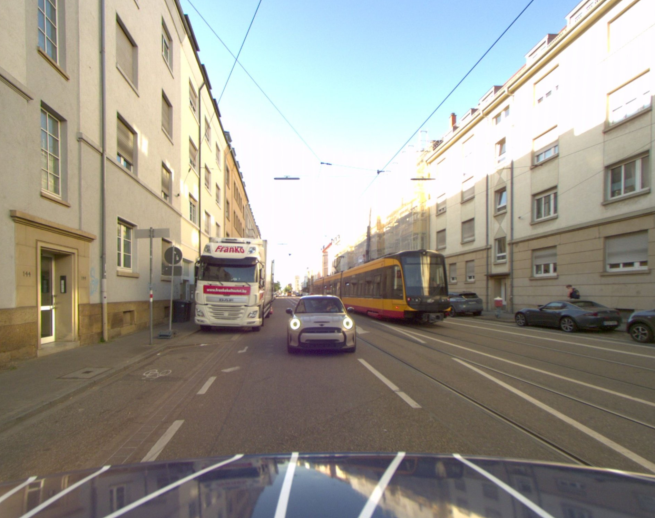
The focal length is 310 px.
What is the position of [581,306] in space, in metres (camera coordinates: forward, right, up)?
(13.31, 9.81, -1.95)

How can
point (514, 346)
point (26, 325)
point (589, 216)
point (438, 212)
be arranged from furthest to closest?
point (438, 212) > point (589, 216) > point (514, 346) > point (26, 325)

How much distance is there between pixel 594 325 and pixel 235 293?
13.1 meters

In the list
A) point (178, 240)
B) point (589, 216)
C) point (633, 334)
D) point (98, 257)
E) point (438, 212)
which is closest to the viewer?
point (98, 257)

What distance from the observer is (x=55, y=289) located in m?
7.05

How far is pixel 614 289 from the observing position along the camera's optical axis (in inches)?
603

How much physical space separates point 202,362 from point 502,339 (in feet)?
32.5

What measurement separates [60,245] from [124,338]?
13.1 feet

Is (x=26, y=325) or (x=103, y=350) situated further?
(x=103, y=350)

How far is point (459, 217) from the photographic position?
2790 cm

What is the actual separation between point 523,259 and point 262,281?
16820 mm

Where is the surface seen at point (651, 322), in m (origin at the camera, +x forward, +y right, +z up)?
(10.27, 9.53, -1.96)

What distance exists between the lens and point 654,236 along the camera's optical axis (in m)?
14.1

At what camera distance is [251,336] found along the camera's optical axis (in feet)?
37.4

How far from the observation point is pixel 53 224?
6828mm

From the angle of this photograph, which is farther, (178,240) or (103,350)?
(178,240)

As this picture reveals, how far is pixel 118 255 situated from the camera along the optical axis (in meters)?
9.86

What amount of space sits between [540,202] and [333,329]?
20299 millimetres

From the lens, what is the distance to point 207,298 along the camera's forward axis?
35.9ft

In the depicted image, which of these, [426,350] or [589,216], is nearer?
[426,350]

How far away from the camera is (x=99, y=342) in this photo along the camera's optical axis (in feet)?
26.7

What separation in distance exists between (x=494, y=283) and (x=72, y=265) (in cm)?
2395

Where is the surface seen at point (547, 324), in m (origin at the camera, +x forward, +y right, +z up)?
(13.83, 8.97, -2.81)
